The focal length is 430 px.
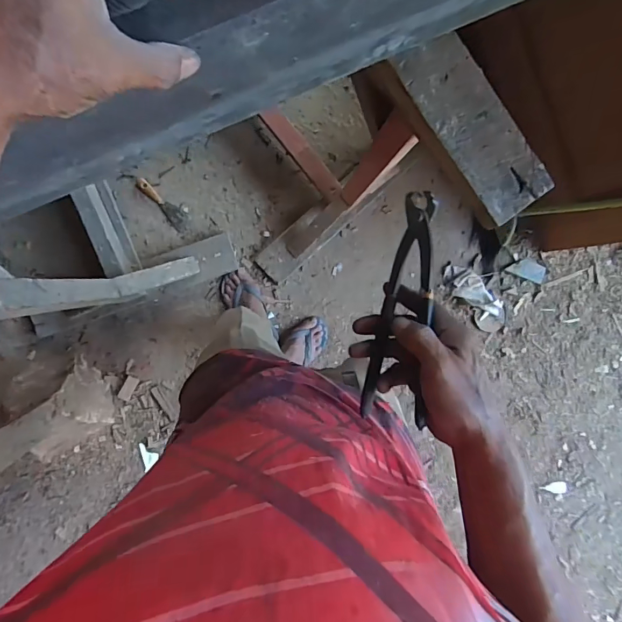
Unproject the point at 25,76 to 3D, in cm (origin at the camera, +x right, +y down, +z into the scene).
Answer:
(-15.0, -12.3, 22.4)

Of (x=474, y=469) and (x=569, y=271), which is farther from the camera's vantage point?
(x=569, y=271)

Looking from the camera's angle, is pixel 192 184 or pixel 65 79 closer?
pixel 65 79

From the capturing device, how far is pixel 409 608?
0.675 feet

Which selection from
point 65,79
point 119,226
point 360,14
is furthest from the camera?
point 119,226

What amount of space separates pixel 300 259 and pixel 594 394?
1.06 metres

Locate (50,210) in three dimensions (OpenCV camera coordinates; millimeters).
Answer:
(-776, -301, 1276)

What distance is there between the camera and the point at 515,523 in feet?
1.13

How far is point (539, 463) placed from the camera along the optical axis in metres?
1.39

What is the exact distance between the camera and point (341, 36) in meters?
0.37

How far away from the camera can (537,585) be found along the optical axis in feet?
1.08

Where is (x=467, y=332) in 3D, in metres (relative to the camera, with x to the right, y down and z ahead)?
(0.135, 0.019, 0.368)

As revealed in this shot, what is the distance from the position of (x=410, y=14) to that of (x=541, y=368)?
4.102 ft

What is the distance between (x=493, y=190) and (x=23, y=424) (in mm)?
1166

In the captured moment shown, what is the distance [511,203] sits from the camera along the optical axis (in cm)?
48.8

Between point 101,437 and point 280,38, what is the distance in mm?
1221

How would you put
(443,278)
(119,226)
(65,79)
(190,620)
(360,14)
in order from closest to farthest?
(190,620), (65,79), (360,14), (119,226), (443,278)

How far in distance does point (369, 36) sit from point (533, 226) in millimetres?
1130

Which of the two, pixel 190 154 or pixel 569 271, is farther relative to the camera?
pixel 569 271

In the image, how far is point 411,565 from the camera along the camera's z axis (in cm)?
23.6

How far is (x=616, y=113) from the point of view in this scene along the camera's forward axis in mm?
1053

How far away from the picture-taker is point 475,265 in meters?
1.36

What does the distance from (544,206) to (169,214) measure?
1.10 m
